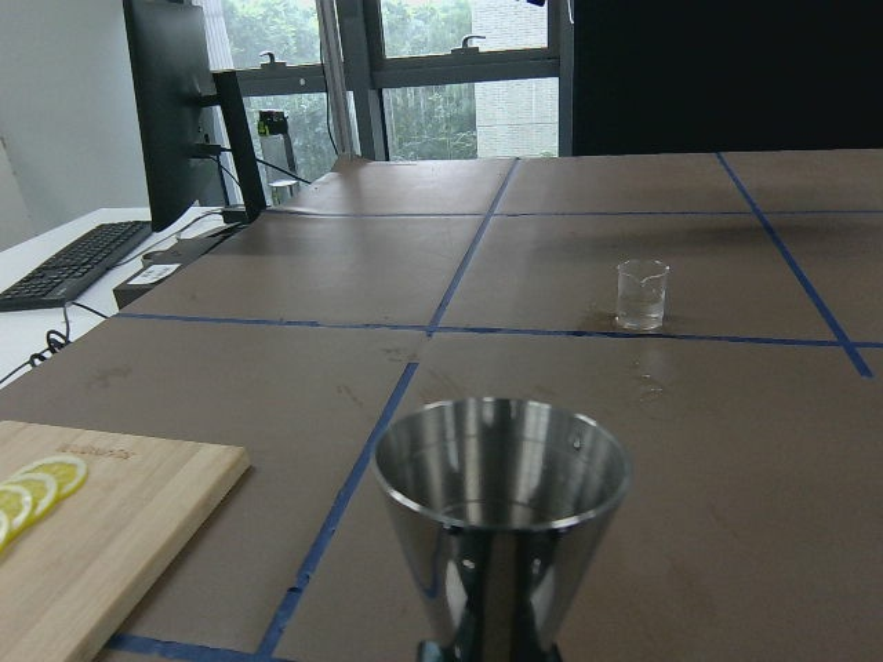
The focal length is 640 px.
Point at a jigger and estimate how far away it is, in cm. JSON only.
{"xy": [494, 538], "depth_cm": 18.8}
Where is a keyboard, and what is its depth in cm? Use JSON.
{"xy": [84, 261], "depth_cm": 122.6}
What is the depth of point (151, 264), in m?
1.05
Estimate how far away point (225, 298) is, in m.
0.80
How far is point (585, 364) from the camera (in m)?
0.59
